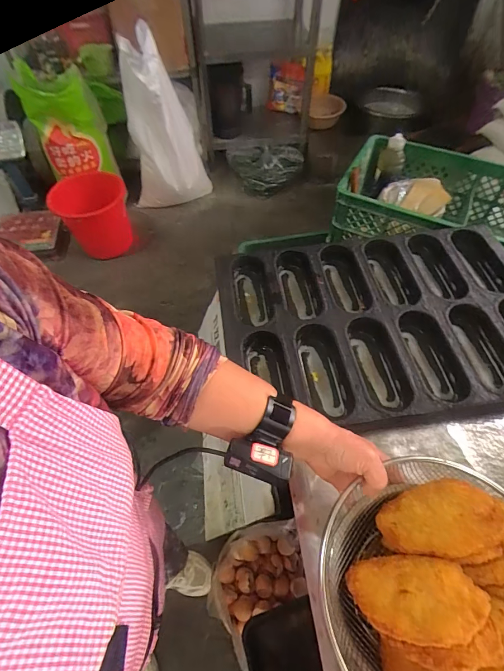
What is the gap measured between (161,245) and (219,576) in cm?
152.6

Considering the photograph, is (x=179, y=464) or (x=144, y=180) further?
(x=144, y=180)

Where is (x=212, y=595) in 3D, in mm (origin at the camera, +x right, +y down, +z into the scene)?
(-90, 586, 812)

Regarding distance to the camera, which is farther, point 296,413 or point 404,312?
point 404,312

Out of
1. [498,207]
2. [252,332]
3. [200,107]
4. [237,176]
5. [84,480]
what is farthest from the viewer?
[237,176]

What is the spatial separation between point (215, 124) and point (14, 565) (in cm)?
205.6

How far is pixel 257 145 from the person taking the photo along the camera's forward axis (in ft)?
6.637

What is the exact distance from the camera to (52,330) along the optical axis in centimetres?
25.9

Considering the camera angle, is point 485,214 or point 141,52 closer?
point 485,214

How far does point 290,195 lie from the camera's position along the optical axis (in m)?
1.997

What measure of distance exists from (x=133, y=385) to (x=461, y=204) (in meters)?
1.169

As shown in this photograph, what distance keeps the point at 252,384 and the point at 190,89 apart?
1744 mm

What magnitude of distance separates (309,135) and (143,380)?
2151 millimetres

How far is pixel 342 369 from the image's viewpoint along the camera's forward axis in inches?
26.01

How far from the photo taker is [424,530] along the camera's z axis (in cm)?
39.4

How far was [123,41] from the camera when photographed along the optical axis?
1.338 meters

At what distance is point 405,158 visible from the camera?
1.045 metres

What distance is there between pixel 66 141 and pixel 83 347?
1.629 m

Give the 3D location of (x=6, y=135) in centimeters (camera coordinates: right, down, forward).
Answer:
(-107.1, -87.3, 157.3)

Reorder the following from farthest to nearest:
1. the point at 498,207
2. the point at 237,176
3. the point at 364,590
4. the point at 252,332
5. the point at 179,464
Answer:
the point at 237,176 → the point at 179,464 → the point at 498,207 → the point at 252,332 → the point at 364,590

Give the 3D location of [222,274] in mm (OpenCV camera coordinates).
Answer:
(-61, -125, 738)

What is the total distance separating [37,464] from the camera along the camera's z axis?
22.8 cm

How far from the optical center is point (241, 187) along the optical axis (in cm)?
202.6
